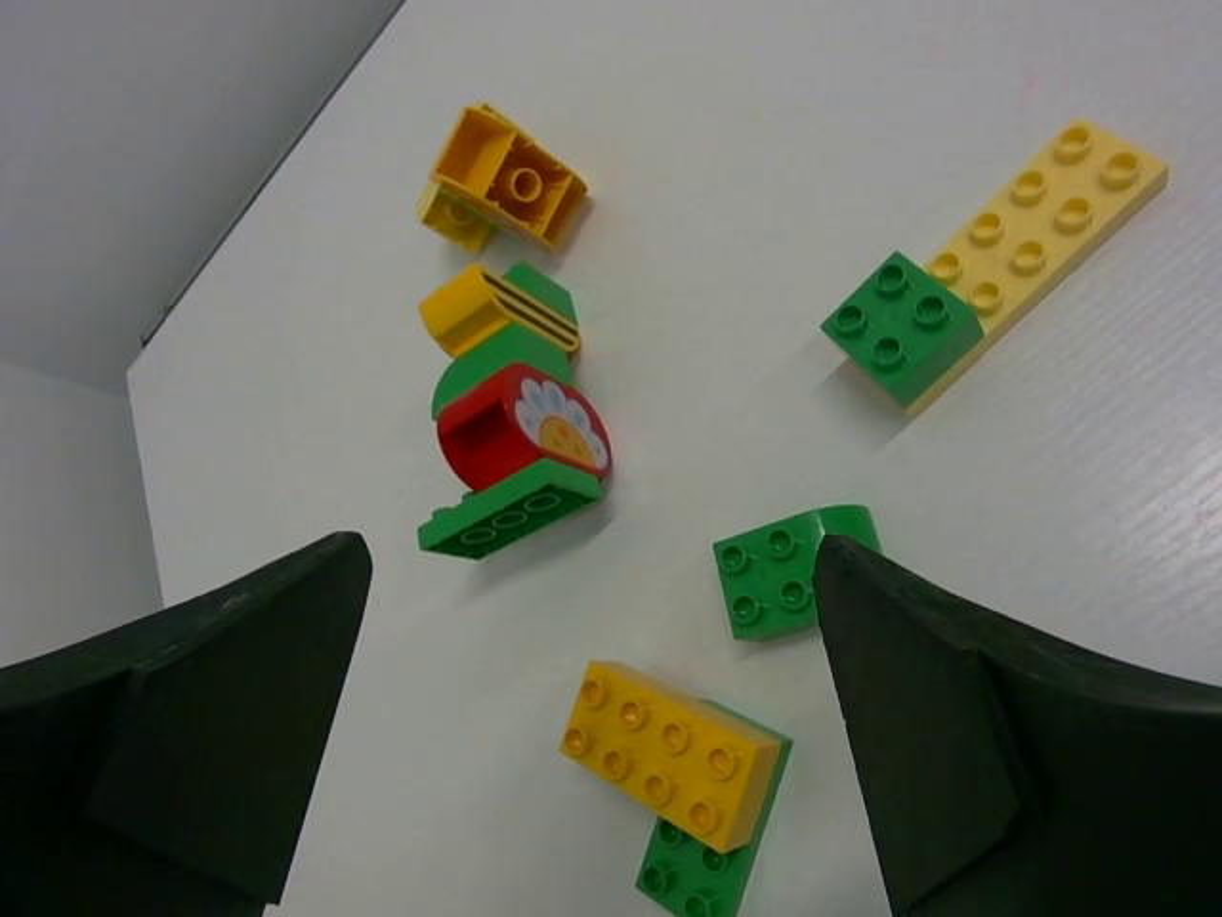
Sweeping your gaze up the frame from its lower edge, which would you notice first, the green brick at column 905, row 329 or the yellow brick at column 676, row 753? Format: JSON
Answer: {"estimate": "the yellow brick"}
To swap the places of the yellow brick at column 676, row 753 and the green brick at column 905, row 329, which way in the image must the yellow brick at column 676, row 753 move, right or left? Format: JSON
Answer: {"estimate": "right"}
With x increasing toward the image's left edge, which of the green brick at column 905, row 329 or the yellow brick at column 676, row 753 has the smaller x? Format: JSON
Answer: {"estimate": "the green brick"}
